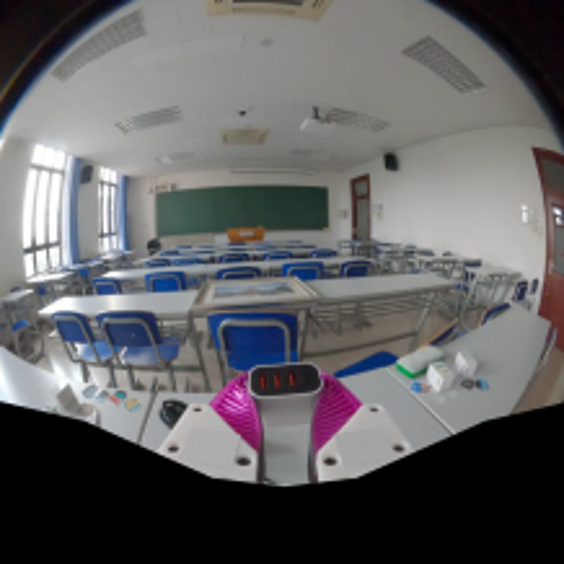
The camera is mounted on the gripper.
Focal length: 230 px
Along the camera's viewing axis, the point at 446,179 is 3.16 m out.
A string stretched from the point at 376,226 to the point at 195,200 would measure 5.33 m.
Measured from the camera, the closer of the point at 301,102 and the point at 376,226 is the point at 301,102.
